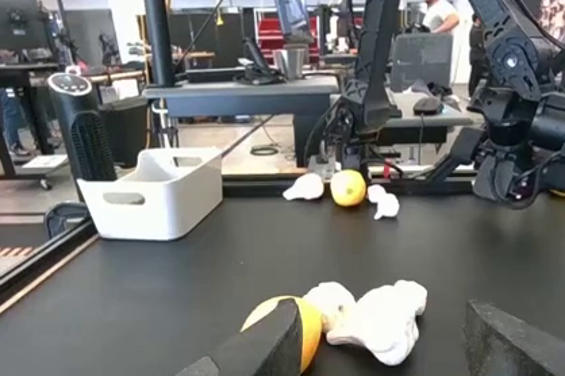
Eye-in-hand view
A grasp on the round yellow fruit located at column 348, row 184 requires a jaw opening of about 5.5 cm.
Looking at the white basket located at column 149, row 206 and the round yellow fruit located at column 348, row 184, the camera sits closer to the white basket.
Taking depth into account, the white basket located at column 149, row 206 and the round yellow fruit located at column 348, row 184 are 28.6 cm apart.
